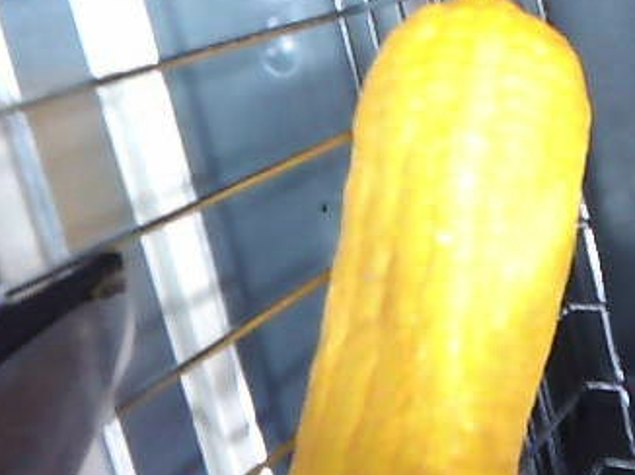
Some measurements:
Measured left/right from the fingertips, the corn sits 0.8 cm right.
Ignoring sideways offset, the corn is ahead of the fingertips along the approach axis by 0.9 cm.
